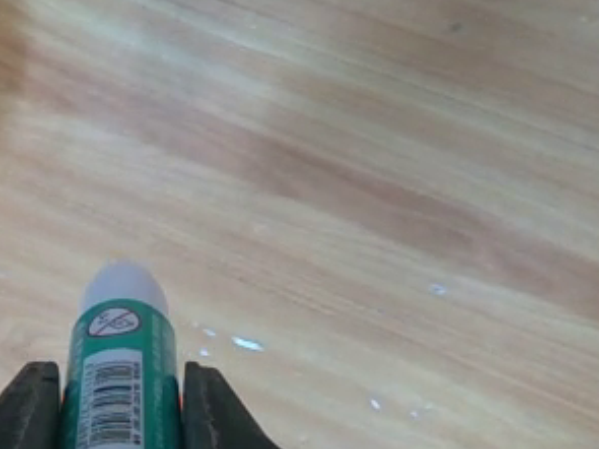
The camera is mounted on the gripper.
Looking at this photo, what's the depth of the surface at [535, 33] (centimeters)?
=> 19.5 centimeters from the camera.
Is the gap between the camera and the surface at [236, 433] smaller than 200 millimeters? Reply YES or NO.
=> YES
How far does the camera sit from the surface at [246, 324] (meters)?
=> Somewhere near 0.242 meters.
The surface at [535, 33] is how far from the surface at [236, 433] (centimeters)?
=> Approximately 12.3 centimeters.
